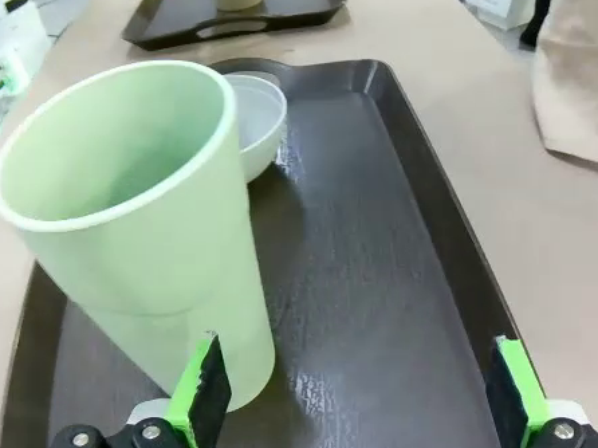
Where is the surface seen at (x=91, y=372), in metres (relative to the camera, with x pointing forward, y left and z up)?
(0.268, 0.127, -0.089)

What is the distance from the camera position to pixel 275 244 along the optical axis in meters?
0.321

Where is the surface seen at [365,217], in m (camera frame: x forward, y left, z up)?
(0.328, -0.045, 0.004)

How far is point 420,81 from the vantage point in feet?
1.448

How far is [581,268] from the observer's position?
0.912 ft

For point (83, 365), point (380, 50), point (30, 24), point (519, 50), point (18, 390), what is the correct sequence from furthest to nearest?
point (519, 50) → point (30, 24) → point (380, 50) → point (83, 365) → point (18, 390)

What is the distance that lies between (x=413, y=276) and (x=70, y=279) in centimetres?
20.5

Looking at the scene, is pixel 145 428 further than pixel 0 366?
No

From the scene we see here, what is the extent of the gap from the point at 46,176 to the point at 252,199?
193 millimetres

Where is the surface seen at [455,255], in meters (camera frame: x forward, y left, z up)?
(0.283, -0.094, -0.020)

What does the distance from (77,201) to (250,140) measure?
7.57 inches

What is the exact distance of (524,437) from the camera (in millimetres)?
92

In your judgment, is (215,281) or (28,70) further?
(28,70)

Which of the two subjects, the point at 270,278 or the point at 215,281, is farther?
the point at 270,278

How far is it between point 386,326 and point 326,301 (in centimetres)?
3.9

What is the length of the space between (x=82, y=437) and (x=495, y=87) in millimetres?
444

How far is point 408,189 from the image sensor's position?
34.1cm

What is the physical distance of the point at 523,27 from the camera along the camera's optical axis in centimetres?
226.3

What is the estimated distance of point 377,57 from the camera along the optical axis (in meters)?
0.480

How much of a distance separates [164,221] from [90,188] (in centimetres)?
8.3

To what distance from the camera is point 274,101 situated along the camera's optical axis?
1.147 feet

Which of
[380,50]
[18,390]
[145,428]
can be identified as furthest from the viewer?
[380,50]

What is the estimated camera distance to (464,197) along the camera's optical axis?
1.090ft
